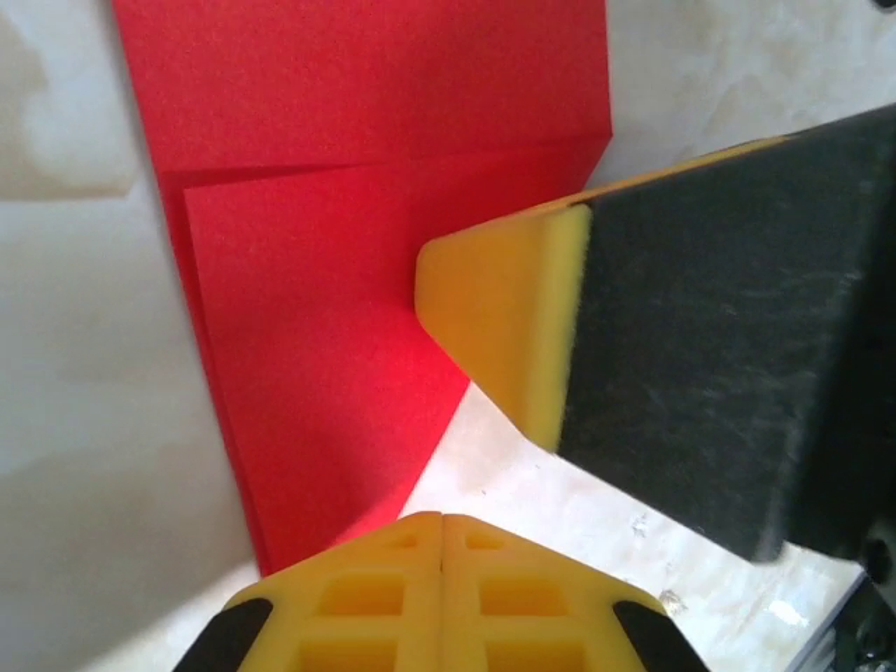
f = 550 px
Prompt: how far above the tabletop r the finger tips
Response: 0.021 m.

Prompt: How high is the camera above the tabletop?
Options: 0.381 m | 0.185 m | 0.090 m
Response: 0.090 m

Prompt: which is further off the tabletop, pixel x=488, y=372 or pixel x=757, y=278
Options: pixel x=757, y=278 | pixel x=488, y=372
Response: pixel x=757, y=278

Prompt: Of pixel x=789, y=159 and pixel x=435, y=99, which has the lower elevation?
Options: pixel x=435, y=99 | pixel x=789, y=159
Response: pixel x=435, y=99

